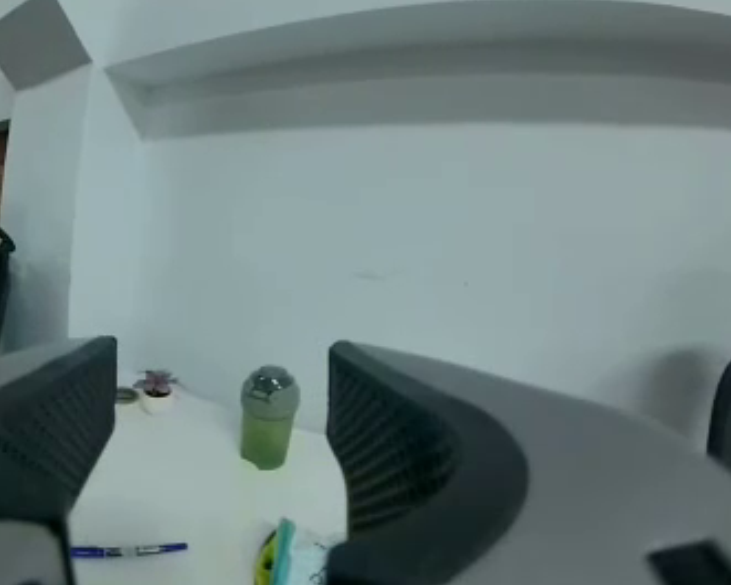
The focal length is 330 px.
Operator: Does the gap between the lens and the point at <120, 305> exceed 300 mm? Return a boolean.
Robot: true
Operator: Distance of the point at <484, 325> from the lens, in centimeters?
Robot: 65.9 cm
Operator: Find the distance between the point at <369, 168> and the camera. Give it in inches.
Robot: 24.3 in
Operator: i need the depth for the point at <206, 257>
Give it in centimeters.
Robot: 68.7 cm
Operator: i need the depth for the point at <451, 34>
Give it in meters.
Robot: 0.500 m
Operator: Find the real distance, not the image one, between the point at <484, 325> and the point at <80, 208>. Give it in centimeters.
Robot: 84.3 cm
